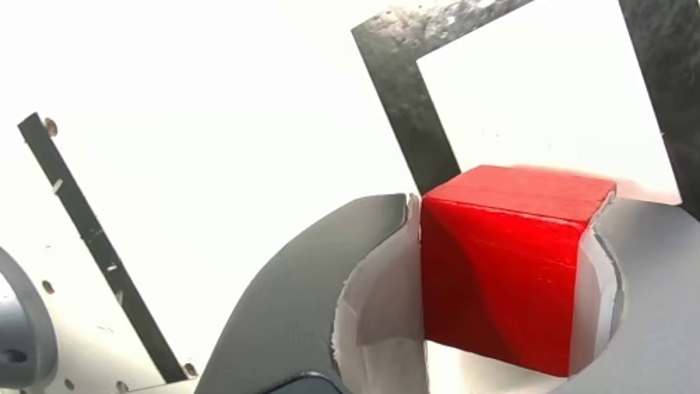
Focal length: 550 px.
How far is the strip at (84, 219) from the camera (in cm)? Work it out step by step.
True span ≈ 15.0 cm
Opposite edges: (26, 118), (176, 380)
Span in the image = √((176 - 26)² + (380 - 118)²) = 302 px
Depth = focal length · true span / span in the image = 550 · 15.0 / 302 = 27.3 cm
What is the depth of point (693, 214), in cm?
15.9
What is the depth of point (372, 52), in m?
0.181
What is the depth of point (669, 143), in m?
0.155
